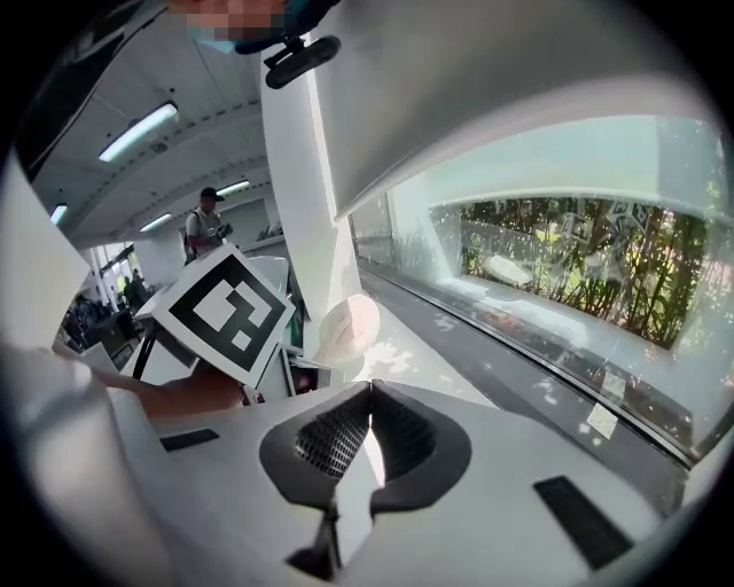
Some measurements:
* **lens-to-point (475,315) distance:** 347 millimeters
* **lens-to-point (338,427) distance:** 73 millimeters
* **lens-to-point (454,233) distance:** 542 millimeters
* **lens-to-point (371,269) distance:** 942 millimeters
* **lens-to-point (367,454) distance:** 185 millimeters
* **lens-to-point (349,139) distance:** 247 millimeters
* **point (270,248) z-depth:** 1394 millimeters
